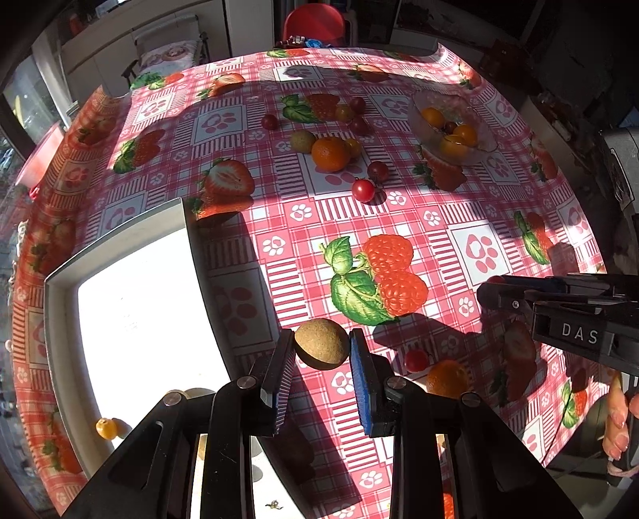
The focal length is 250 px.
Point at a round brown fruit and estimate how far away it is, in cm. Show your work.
Location: (321, 342)
Edge pixels: (294, 344), (350, 344)
Apparent size = 350 - 294 = 56 px
Physical size ≈ 2.5 cm
Distance from the camera = focal length * physical size / apparent size = 250 * 2.5 / 56 = 11.2 cm
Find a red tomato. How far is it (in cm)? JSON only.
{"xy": [416, 360], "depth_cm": 17.0}
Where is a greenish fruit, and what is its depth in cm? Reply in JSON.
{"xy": [303, 141], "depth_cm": 22.7}
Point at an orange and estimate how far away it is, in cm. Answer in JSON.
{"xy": [447, 379], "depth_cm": 15.4}
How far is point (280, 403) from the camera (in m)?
0.075
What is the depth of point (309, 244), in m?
0.210
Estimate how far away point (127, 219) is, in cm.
20.7
